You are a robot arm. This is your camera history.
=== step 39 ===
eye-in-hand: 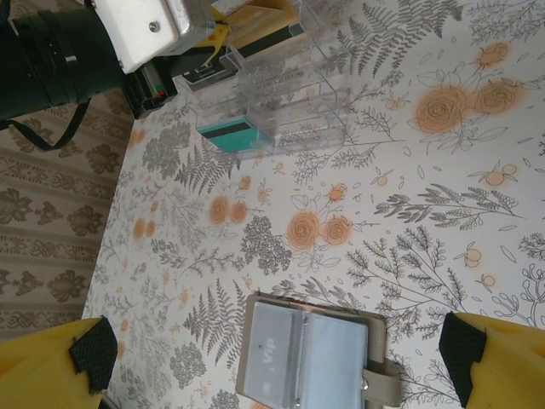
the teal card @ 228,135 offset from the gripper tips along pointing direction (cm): 34.9
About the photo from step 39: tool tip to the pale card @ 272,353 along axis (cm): 16.7
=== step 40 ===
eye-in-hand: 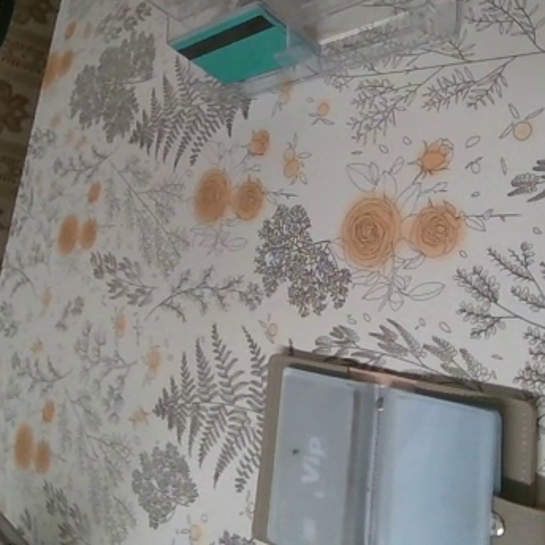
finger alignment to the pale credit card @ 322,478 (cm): right: 1.9, down: 20.1
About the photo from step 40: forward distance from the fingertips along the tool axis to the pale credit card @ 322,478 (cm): 16.0
